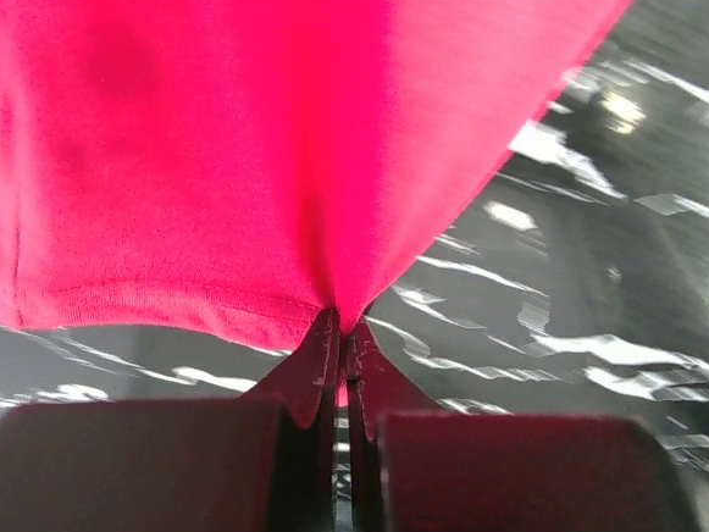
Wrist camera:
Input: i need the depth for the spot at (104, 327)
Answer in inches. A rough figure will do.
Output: 7 in
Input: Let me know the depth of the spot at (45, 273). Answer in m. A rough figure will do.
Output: 0.14 m
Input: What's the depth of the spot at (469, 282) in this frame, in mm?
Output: 138 mm
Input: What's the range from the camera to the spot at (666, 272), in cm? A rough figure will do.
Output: 13 cm
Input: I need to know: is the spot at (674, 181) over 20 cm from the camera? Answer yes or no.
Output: no
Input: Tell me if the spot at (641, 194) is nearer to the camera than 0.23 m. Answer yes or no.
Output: yes
